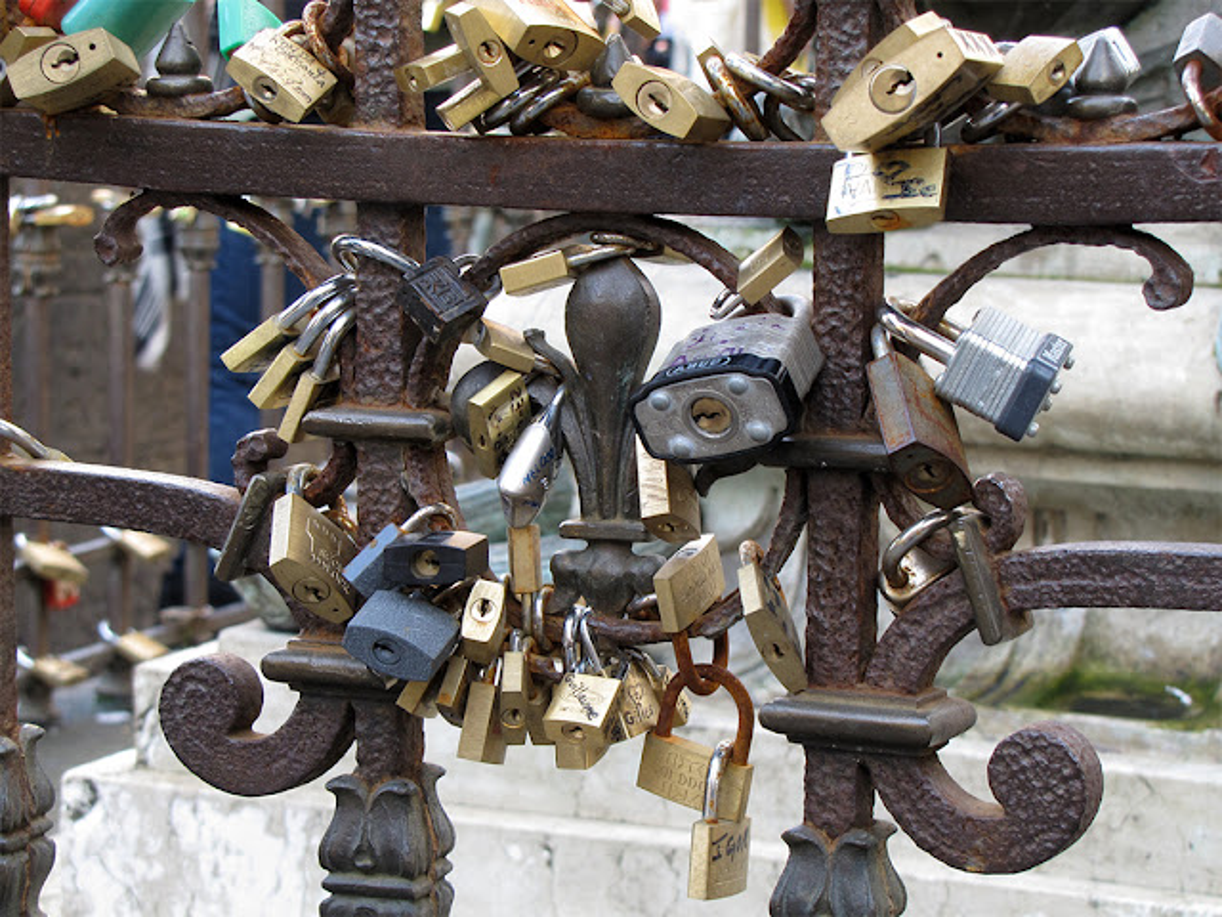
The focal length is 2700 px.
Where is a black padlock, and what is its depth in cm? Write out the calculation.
Pixel: (401, 637)
Edge pixels: (346, 629), (457, 644)
Size in the image = √((457 - 346)² + (644 - 629)²) = 112 px
Physical size ≈ 4.0 cm
Depth = focal length × physical size / size in the image = 2700 × 4.0 / 112 = 96.4 cm
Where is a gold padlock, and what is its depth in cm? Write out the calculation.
Pixel: (911, 88)
Edge pixels: (829, 136), (991, 42)
Size in the image = √((991 - 829)² + (136 - 42)²) = 187 px
Physical size ≈ 6.1 cm
Depth = focal length × physical size / size in the image = 2700 × 6.1 / 187 = 88.1 cm
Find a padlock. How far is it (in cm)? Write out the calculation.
Pixel: (730, 386)
Edge pixels: (642, 442), (814, 333)
Size in the image = √((814 - 642)² + (442 - 333)²) = 204 px
Physical size ≈ 6.9 cm
Depth = focal length × physical size / size in the image = 2700 × 6.9 / 204 = 91.3 cm
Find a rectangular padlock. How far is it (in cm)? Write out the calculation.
Pixel: (888, 191)
Edge pixels: (827, 207), (946, 176)
Size in the image = √((946 - 827)² + (207 - 176)²) = 123 px
Physical size ≈ 4.0 cm
Depth = focal length × physical size / size in the image = 2700 × 4.0 / 123 = 87.8 cm
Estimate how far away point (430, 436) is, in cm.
99.0
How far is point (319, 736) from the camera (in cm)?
102.8
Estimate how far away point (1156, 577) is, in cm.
90.9
